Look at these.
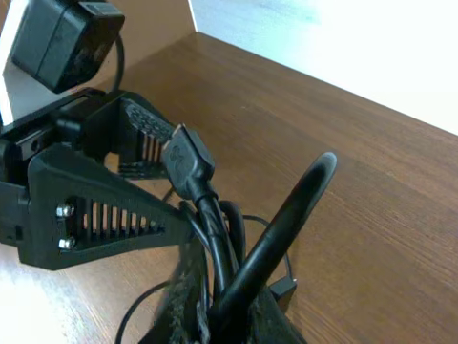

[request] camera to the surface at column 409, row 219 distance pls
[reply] about 42.8 centimeters
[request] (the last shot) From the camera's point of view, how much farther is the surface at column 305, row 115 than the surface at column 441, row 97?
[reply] about 10.2 centimeters
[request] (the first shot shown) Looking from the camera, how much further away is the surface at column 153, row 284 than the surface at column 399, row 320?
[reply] about 6.9 centimeters
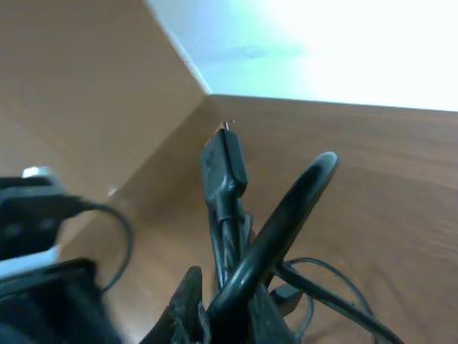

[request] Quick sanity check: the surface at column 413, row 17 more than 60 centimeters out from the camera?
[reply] no
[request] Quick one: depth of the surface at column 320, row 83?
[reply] about 63.6 centimeters
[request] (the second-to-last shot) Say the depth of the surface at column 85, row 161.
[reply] about 14.6 centimeters
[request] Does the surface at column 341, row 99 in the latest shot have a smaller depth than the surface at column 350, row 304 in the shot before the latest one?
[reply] no
